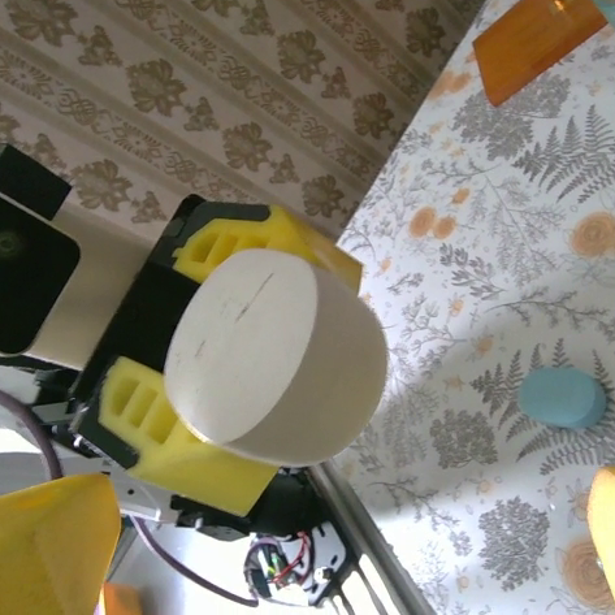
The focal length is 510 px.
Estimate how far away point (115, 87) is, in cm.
61.1
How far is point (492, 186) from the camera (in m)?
0.53
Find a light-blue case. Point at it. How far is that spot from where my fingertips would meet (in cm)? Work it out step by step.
Where the fingertips would meet: pixel (353, 495), depth: about 9.3 cm
Light-blue case: pixel (562, 397), depth: about 35.8 cm
Forward = object depth - fingertip depth = 35.8 - 9.3 = 26.5 cm
Right of the fingertips: about 15.1 cm
Down from the fingertips: about 3.1 cm
Straight-line distance = sqrt(forward^2 + right^2 + down^2) = sqrt(26.5^2 + 15.1^2 + 3.1^2) = 30.7 cm
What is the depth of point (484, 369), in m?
0.45
